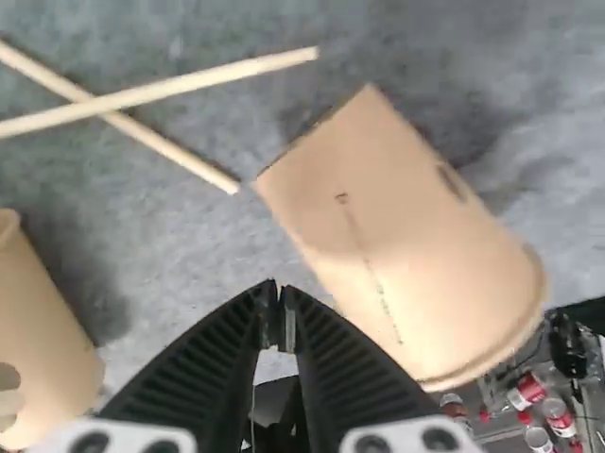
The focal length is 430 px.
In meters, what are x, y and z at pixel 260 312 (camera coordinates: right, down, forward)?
(-0.014, 0.024, 0.117)

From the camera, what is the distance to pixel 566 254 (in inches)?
7.68

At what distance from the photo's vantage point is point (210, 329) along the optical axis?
10.6 centimetres

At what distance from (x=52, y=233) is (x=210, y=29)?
0.384ft

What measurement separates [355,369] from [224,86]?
121 mm

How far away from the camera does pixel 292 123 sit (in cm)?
17.2

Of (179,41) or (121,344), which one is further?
(121,344)

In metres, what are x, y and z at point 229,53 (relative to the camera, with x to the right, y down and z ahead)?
(-0.031, -0.066, 0.162)

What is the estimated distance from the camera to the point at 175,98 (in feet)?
0.555

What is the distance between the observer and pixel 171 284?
206mm

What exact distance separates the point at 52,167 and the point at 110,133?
3.1 cm

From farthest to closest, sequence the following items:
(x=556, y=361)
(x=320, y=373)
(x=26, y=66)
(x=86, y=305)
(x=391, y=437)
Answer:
(x=556, y=361) > (x=86, y=305) > (x=26, y=66) > (x=320, y=373) > (x=391, y=437)

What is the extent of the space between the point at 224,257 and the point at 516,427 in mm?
1301

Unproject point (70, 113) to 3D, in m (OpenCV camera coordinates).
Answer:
(-0.092, -0.043, 0.164)

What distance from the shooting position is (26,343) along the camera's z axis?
16.7 centimetres

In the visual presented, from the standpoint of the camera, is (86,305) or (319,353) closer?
(319,353)

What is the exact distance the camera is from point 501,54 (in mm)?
161

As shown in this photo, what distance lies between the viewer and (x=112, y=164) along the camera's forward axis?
0.181 metres

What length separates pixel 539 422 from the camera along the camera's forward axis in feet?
3.754

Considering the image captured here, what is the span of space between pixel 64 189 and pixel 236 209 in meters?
0.075

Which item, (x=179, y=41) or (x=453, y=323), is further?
(x=179, y=41)

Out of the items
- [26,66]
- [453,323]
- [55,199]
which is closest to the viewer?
[453,323]

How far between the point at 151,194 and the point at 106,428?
5.07 inches
